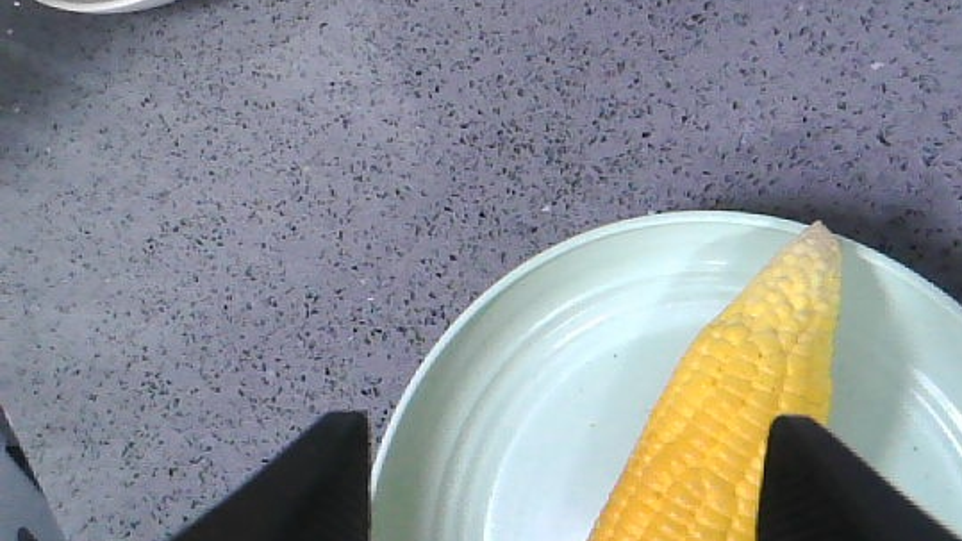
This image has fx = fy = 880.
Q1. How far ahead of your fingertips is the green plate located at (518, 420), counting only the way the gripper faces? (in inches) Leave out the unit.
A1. 5.0

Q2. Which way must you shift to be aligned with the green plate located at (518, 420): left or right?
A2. left

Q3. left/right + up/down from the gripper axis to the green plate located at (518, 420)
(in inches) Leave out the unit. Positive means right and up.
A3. (-0.6, -2.6)

